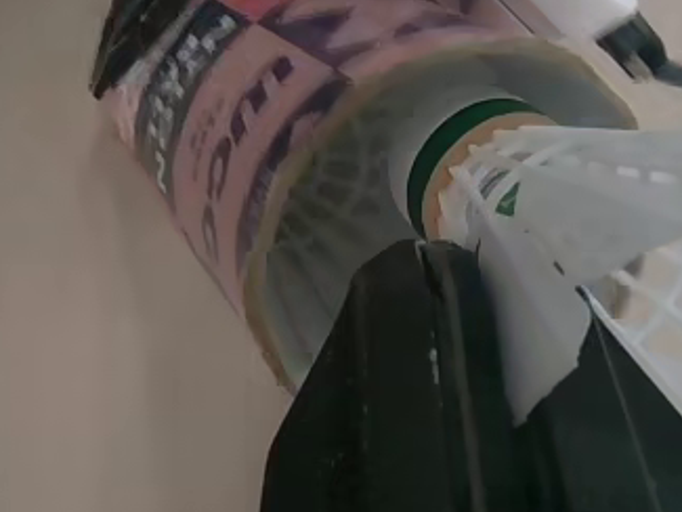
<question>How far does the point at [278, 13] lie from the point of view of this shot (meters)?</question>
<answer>0.147m</answer>
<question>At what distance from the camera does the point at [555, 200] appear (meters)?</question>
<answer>0.084m</answer>
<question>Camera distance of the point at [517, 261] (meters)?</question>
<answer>0.077m</answer>
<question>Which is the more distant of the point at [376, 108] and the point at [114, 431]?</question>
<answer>the point at [114, 431]</answer>
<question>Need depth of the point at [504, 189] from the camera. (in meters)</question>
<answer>0.091m</answer>
